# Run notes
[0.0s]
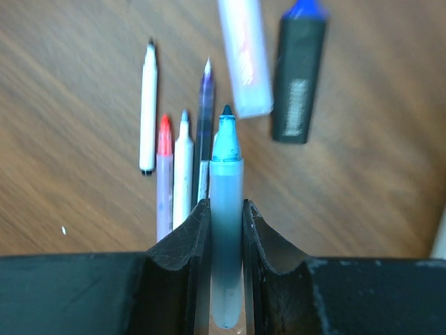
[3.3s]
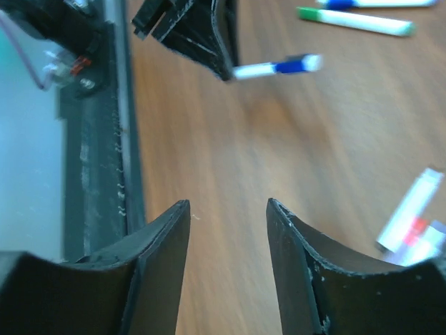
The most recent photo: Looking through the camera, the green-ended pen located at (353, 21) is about 11.8 in away.
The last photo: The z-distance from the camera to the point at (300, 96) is 12.1 in.
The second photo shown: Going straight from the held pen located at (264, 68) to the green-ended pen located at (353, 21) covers 5.6 in.
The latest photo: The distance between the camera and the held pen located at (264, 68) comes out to 9.4 in.
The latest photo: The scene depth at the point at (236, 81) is 13.8 in.
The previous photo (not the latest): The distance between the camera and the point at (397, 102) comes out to 7.0 in.
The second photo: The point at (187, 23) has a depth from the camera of 8.4 in.
